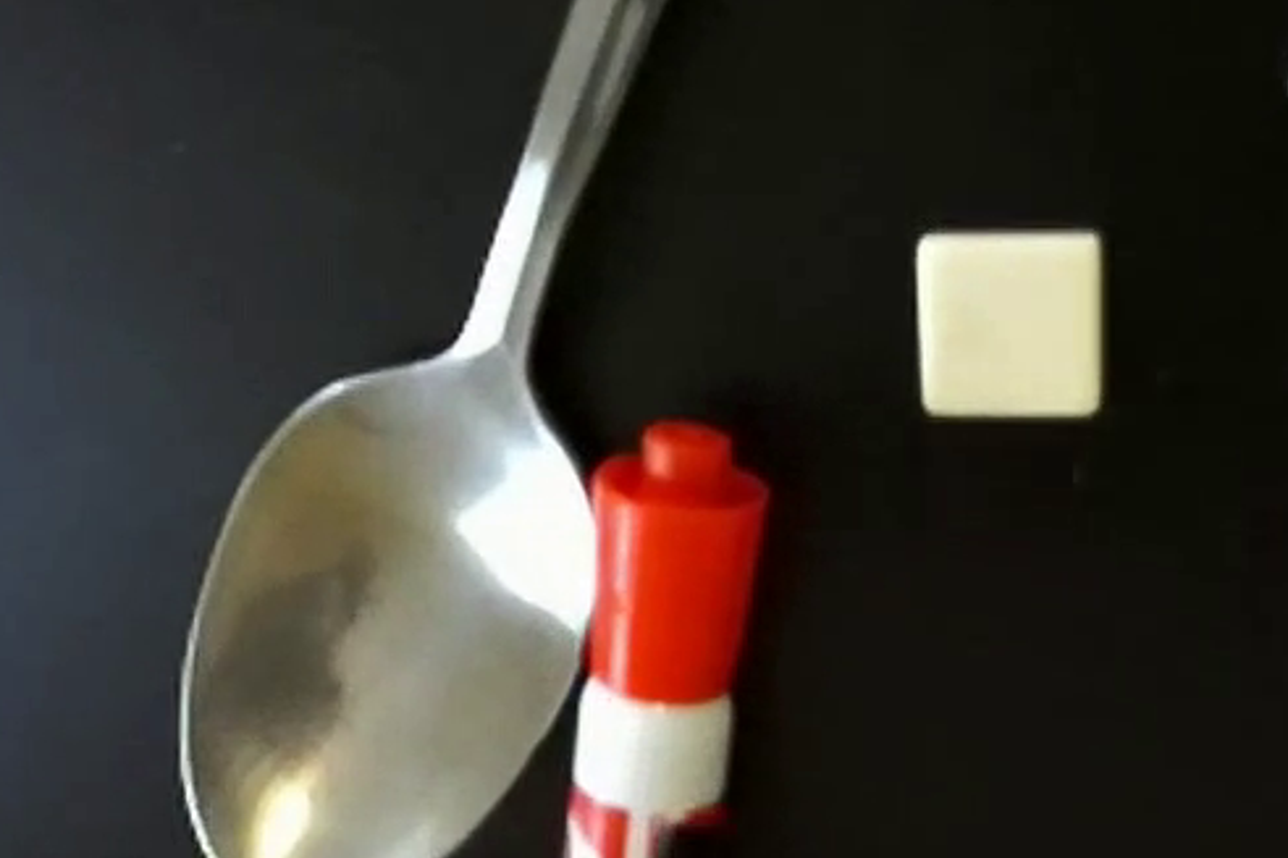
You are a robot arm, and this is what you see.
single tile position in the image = (1011, 321)
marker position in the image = (662, 612)
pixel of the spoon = (368, 638)
